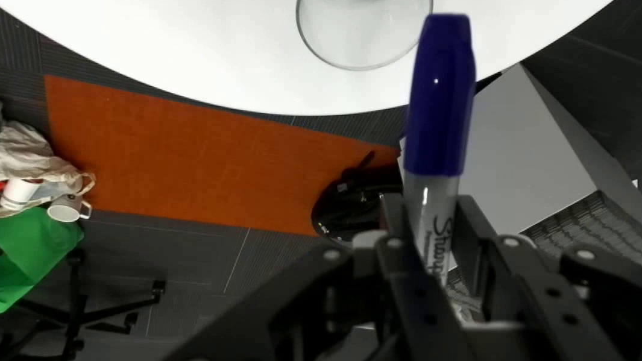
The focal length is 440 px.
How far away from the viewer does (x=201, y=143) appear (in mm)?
1513

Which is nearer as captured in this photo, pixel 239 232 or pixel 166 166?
pixel 166 166

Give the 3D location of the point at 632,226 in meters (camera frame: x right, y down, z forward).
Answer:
(0.752, 0.111, 1.031)

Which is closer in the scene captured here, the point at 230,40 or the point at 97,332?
the point at 230,40

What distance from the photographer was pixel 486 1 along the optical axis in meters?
0.35

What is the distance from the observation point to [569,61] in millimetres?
1325

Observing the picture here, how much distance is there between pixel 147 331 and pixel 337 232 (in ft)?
5.35

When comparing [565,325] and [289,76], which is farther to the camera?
[289,76]

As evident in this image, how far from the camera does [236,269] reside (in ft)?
7.36

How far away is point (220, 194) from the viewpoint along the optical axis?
1.75m

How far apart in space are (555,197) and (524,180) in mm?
99

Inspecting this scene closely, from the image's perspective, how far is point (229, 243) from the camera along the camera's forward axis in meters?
2.05

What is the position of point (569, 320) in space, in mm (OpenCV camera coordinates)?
(50, 28, 86)

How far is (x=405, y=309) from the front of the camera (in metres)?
0.09

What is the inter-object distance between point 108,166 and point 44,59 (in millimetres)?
448

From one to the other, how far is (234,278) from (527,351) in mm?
2338

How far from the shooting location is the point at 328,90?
0.41 meters
